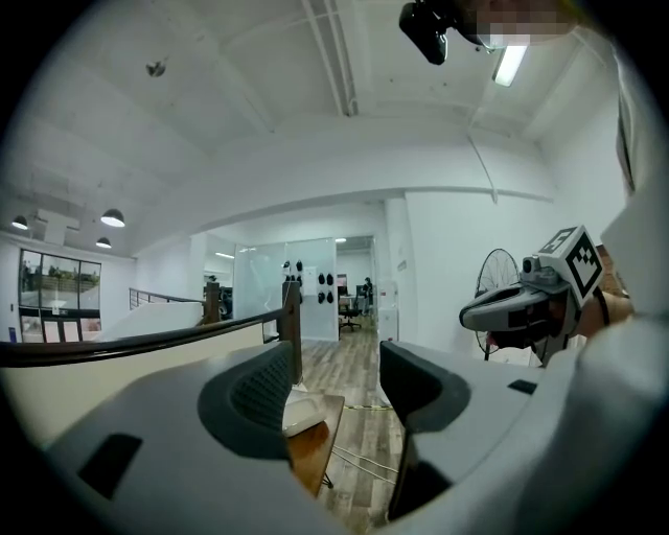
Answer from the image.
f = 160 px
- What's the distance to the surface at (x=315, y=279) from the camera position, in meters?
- 3.638 meters.
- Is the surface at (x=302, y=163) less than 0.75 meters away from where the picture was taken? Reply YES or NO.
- NO.
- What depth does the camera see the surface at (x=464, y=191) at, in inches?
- 51.2 inches.
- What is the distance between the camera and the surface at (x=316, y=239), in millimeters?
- 3755 millimeters.
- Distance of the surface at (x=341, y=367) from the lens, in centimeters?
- 215.5 centimeters.
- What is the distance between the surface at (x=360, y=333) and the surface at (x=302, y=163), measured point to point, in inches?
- 150.3 inches.
